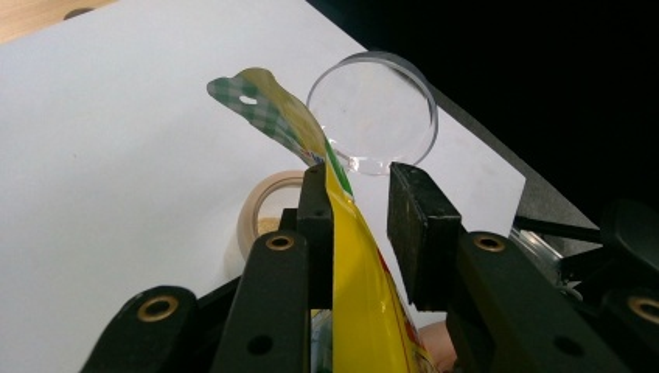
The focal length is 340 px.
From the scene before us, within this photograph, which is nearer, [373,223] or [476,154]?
[373,223]

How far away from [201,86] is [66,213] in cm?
16.8

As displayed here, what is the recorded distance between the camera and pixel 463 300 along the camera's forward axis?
0.245 feet

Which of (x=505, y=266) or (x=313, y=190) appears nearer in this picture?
(x=505, y=266)

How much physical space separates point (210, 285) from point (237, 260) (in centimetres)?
2.8

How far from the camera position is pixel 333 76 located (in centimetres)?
19.1

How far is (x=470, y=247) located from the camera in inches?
2.88

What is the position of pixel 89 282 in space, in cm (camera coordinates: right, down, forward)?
(-17.1, 6.8, 23.8)

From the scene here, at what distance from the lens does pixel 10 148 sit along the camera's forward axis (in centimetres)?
25.7

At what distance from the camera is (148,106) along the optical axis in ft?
1.028

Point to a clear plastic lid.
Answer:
(375, 117)

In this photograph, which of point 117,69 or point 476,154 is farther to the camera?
point 476,154

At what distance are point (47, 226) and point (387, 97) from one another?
257 mm

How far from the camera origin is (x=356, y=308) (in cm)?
7.0

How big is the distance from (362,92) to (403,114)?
27 mm

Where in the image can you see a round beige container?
(264, 209)

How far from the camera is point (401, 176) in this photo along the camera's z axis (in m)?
0.102

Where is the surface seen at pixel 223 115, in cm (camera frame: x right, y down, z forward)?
(-10.7, -7.1, 33.8)

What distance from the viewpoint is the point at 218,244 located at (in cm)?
28.1
